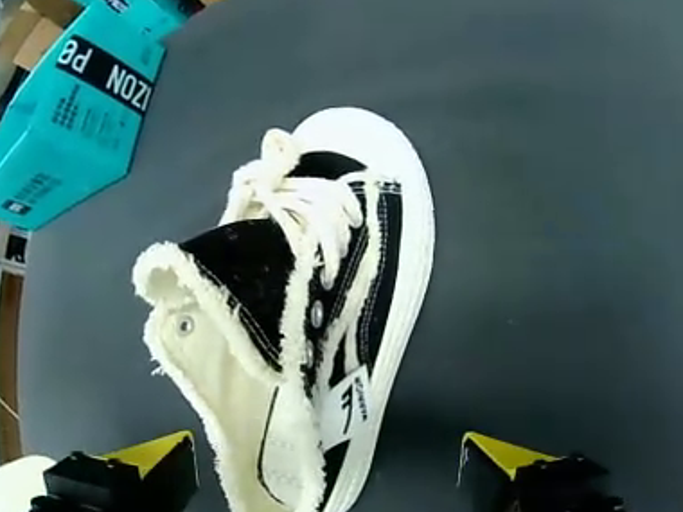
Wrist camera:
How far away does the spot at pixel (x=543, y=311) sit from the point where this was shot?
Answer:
about 0.187 metres
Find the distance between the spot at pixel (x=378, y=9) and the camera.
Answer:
about 0.303 metres
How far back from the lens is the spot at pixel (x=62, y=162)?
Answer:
about 0.342 metres
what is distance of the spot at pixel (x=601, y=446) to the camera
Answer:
about 0.151 metres
